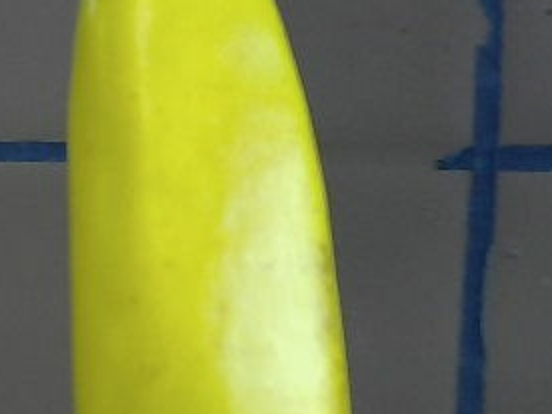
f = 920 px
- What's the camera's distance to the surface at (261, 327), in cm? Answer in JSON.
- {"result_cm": 11}
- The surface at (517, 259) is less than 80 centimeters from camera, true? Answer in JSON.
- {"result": true}
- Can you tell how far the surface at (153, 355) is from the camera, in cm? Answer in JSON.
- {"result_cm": 11}
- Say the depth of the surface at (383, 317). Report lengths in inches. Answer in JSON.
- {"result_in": 15}
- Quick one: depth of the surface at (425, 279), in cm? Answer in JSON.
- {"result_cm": 38}
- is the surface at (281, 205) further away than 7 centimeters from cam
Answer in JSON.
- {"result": true}
